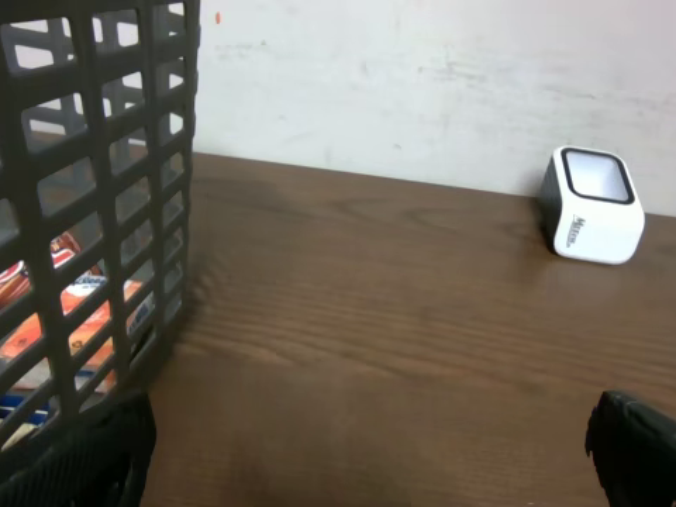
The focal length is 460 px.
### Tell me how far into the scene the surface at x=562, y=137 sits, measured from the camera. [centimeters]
55.6

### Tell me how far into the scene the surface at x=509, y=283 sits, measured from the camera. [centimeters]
42.7

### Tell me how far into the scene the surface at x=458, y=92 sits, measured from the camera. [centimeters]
54.5

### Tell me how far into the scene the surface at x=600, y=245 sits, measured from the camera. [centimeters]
46.1

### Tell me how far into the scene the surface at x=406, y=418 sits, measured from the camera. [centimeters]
29.1

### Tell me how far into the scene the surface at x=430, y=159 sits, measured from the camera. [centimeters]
59.2

